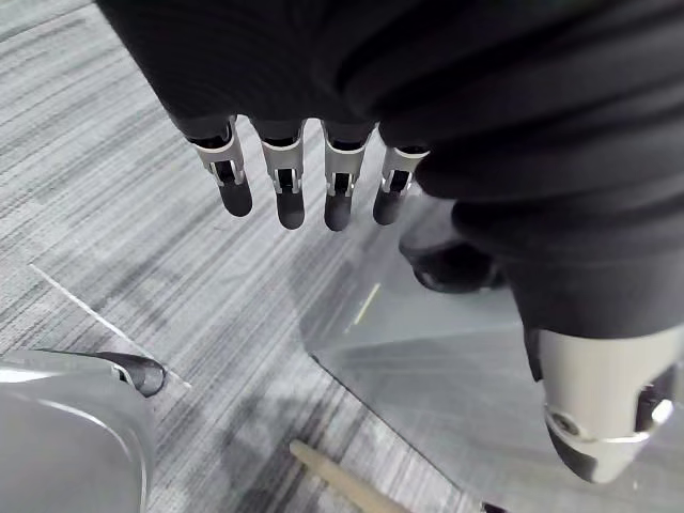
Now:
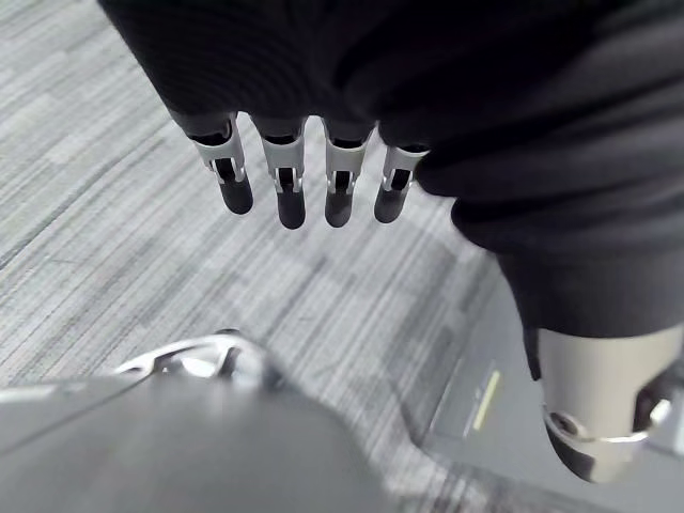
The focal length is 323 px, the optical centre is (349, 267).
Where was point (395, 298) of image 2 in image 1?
[310, 229]
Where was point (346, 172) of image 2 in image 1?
on the gripper
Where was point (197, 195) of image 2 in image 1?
[117, 85]
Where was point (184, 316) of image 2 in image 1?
[86, 201]
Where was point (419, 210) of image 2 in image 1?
hidden
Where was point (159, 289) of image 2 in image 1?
[60, 168]
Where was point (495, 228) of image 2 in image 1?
on the gripper
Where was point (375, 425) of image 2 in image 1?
[275, 333]
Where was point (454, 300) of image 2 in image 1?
[362, 242]
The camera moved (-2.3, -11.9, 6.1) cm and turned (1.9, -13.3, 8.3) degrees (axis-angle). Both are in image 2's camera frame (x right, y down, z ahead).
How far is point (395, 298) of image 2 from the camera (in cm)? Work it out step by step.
Same point in image 1: (310, 229)
Lens distortion: small
Corrected for the turn = (310, 229) rotated by (-1.9, 13.3, -8.3) degrees = (381, 240)
Disparity in y = 240 - 298 = -58 px
Pixels from centre = 240 - 267 = -27 px
Depth = (focal length × move down - pixels from centre × move ahead) / disparity = (323 × (-11.9) - (-27) × 6.1) / (-58) = (-3843.7 - (-164.7)) / (-58) = -3679 / (-58) = 63.4 cm
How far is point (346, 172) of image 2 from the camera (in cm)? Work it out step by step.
Same point in image 1: it moves with the camera, so can't triangulate
Estimated depth ≈ 15.1 cm
